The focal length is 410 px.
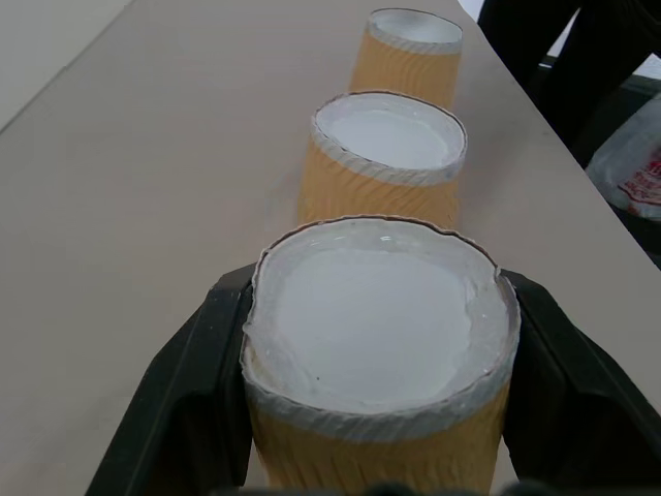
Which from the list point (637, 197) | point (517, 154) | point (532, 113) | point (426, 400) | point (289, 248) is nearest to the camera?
point (426, 400)

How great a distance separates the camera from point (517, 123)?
320mm

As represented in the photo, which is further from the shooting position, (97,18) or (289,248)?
(97,18)

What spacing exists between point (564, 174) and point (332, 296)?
0.263 m

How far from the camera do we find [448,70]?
203mm

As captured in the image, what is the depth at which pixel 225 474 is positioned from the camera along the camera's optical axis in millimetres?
63

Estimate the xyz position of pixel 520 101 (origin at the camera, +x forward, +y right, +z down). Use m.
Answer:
(0.348, 0.164, -0.129)

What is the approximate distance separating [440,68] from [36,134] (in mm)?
237

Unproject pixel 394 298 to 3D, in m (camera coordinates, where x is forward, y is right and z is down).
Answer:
(0.074, 0.012, 0.009)

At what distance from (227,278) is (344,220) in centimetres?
2.7

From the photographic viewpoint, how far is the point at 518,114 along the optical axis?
0.332 m

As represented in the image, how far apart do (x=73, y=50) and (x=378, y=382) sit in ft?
1.282

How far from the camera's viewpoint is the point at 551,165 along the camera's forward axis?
0.918ft

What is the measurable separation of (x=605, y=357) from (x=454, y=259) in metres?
0.029

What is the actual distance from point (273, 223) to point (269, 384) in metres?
0.152

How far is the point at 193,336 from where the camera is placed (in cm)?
6.6

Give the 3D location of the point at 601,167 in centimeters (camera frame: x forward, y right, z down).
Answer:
(113.8, 77.0, -23.4)

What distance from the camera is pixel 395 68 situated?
0.198m

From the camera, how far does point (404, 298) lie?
7.3 centimetres

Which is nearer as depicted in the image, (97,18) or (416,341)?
(416,341)

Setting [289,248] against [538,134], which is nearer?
[289,248]

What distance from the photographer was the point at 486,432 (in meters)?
0.064

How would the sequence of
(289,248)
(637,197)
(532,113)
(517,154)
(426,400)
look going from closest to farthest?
(426,400), (289,248), (517,154), (532,113), (637,197)
